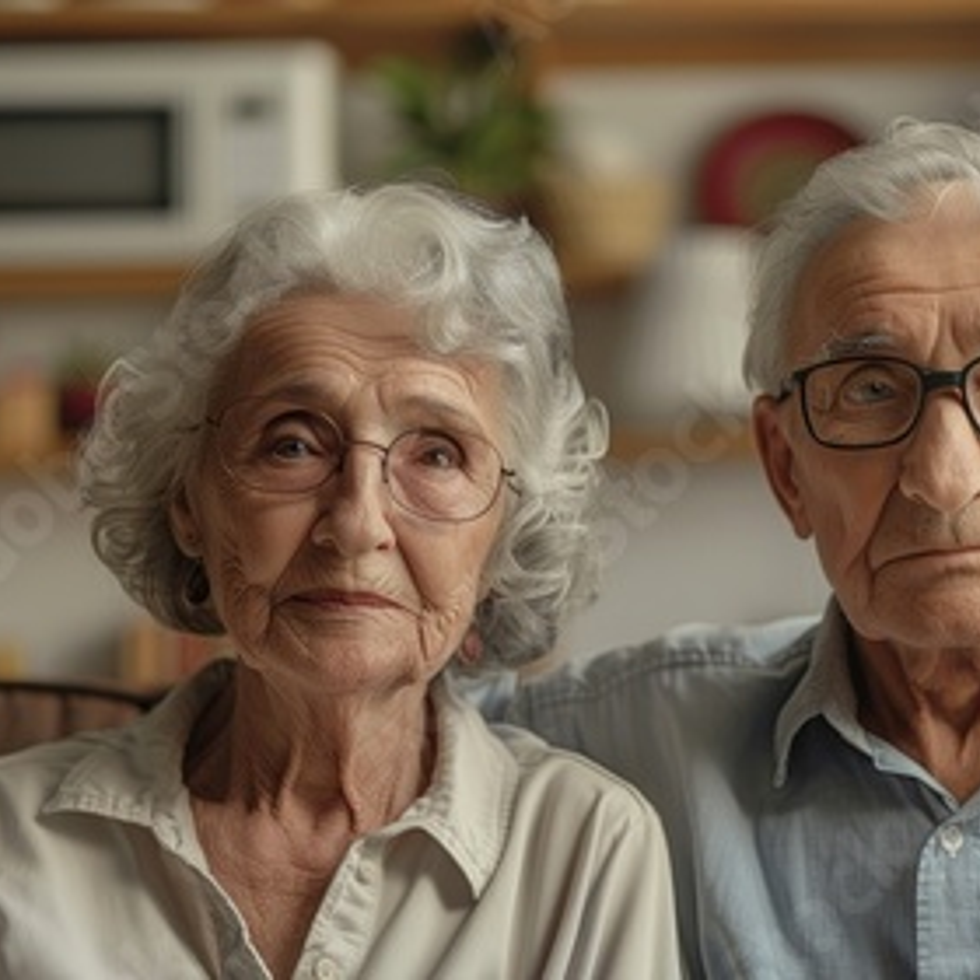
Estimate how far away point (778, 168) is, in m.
3.89
